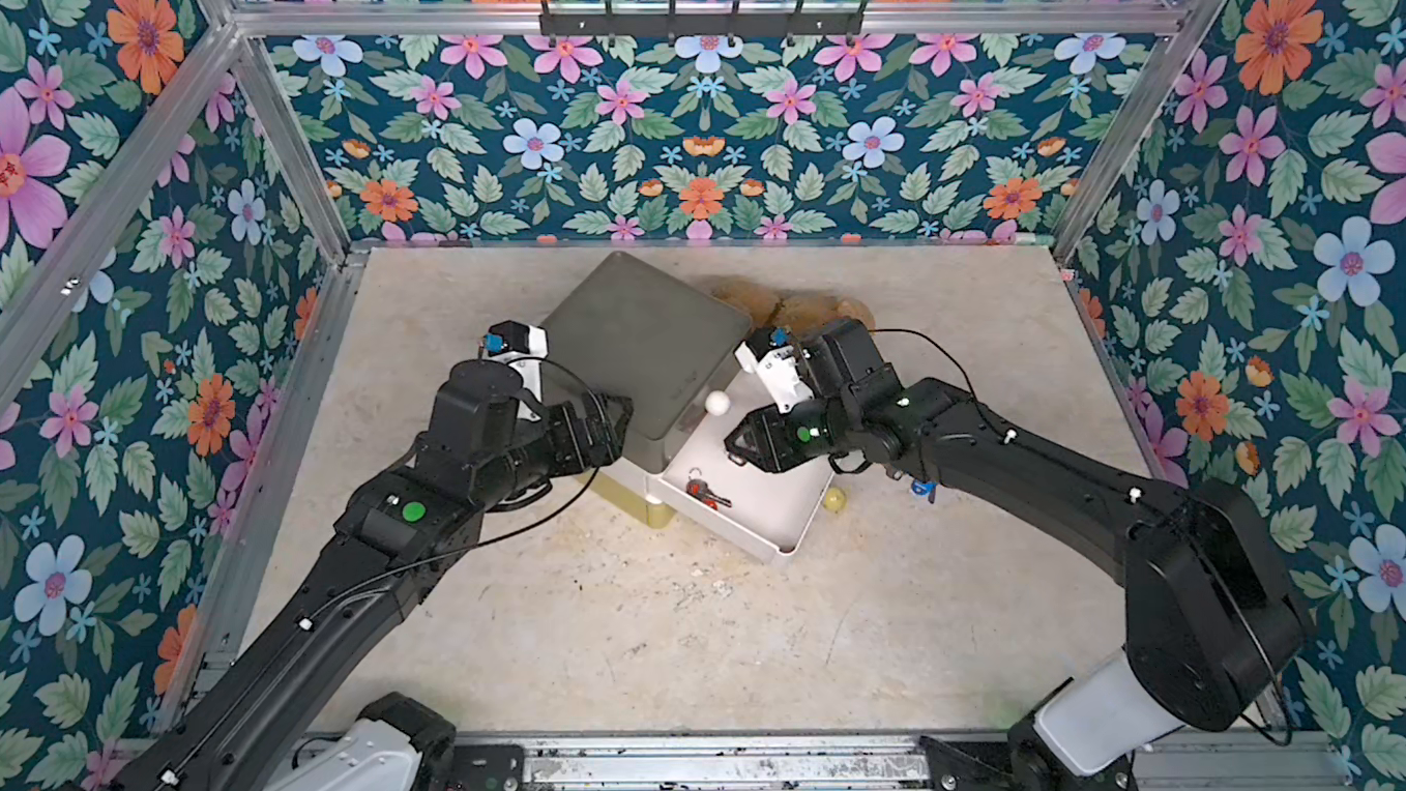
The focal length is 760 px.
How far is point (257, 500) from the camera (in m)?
1.01
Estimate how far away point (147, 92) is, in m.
0.83
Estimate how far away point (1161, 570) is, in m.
0.44
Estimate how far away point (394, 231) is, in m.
1.25
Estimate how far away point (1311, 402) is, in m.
0.81
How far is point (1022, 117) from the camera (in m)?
1.09
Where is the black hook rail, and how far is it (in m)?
(610, 22), 0.940 m
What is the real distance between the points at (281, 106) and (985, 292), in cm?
107.1
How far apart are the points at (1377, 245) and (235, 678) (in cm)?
101.6
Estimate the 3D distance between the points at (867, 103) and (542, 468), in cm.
72.0
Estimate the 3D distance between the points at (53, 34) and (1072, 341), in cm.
127.9
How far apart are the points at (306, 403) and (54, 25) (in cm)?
54.2
